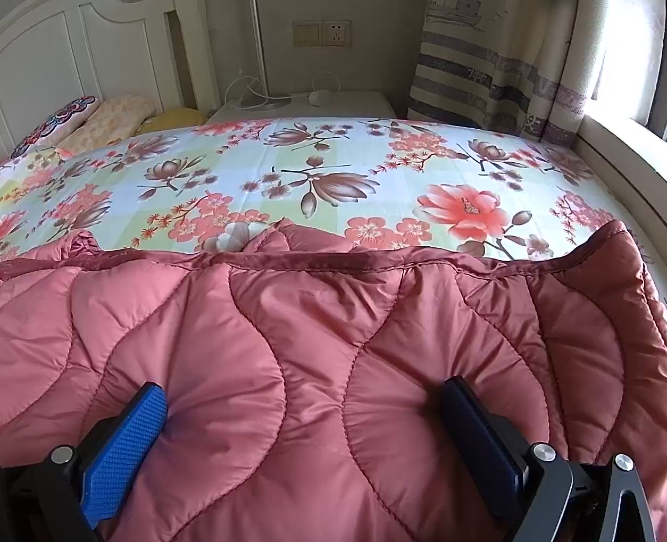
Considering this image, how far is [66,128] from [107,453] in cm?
113.2

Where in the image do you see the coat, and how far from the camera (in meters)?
(281, 395), 0.106 meters

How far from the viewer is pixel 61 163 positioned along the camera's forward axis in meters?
0.395

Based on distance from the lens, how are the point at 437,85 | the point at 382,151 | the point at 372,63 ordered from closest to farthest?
the point at 382,151, the point at 437,85, the point at 372,63

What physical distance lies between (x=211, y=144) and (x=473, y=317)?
1.118ft

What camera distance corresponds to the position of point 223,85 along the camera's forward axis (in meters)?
0.960

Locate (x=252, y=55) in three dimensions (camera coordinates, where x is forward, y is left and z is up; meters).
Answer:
(0.892, 0.245, 0.720)

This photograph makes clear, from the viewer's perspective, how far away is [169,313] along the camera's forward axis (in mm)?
131

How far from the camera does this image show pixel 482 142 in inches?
14.04

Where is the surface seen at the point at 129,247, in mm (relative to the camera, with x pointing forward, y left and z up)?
(226, 161, 21)

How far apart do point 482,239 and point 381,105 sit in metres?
0.814

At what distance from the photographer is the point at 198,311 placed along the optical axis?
0.131 m

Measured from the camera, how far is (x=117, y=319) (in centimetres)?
12.4

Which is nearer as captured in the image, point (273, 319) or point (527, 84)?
point (273, 319)

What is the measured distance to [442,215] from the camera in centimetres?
24.8

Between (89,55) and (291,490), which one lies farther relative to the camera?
(89,55)

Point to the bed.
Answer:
(303, 175)

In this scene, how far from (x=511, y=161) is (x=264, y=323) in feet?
1.130

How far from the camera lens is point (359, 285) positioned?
14.1 centimetres
